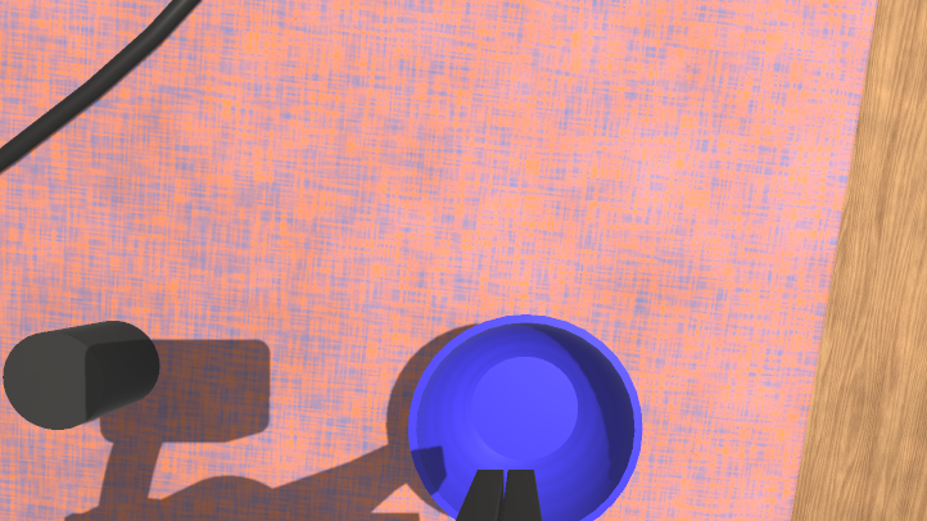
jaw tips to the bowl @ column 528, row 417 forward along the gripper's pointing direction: 8.7 centimeters
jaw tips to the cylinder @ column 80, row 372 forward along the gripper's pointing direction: 5.3 centimeters
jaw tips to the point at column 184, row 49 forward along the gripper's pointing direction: 8.7 centimeters
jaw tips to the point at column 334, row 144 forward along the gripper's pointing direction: 8.9 centimeters
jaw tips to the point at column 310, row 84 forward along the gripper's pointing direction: 8.9 centimeters
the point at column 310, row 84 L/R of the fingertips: left
